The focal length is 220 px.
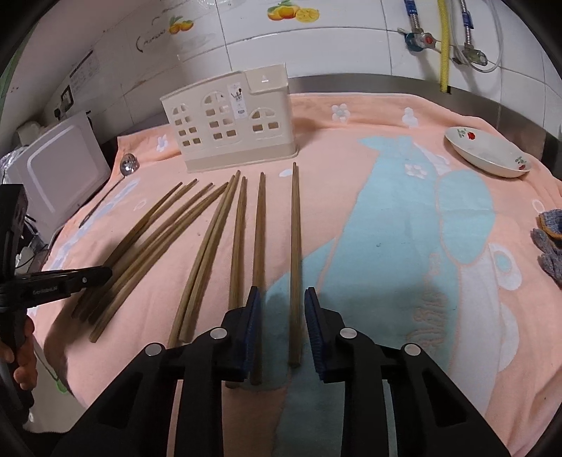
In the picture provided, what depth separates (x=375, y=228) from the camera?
17.3cm

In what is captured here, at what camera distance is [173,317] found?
0.142 metres

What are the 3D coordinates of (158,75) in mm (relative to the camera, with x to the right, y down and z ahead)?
(-296, -399, 349)

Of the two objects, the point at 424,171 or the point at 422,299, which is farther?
the point at 424,171

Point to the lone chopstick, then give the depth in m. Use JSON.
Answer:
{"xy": [295, 252], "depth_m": 0.168}

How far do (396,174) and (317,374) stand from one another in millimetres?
237

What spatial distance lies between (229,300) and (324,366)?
0.093 metres

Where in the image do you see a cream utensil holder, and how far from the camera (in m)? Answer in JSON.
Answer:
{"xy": [232, 130], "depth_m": 0.276}

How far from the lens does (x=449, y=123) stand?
28.9 cm

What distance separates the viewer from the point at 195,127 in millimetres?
276

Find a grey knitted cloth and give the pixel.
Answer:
(550,239)

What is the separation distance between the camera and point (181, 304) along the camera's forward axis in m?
0.146

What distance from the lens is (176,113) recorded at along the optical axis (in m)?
0.261

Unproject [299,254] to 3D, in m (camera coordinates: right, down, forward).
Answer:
(0.015, 0.011, 0.167)

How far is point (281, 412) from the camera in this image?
0.288ft

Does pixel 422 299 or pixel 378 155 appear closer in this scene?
pixel 422 299

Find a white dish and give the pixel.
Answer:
(488, 154)

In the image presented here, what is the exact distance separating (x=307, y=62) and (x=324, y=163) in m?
0.253

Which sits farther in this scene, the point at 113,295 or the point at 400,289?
the point at 113,295

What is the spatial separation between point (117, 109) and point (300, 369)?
2.396ft

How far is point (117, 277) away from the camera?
18.2 centimetres
